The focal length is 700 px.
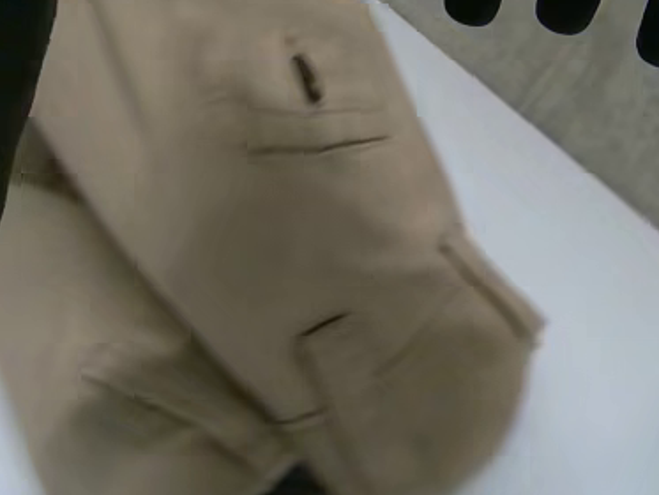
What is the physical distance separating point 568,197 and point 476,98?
146mm

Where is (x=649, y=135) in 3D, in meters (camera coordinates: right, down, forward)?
(0.283, -0.099, 0.605)

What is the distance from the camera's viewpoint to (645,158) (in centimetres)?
61.0

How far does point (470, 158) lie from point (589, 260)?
0.383 ft

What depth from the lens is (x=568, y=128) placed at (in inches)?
25.70

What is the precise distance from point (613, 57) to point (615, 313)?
284 mm

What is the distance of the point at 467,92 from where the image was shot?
25.67 inches

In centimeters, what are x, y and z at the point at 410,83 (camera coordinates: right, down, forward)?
(7.0, -14.0, 59.6)

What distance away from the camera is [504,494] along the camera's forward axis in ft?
0.902

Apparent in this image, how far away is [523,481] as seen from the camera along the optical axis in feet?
0.932

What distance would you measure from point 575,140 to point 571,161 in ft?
0.080

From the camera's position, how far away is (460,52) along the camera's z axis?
0.712 meters

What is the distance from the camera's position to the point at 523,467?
0.291 metres

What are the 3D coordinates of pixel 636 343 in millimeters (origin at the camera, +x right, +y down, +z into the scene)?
(189, 59, 419)

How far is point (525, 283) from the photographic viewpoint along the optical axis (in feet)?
1.362

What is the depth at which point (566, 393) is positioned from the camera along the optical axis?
34.6 cm
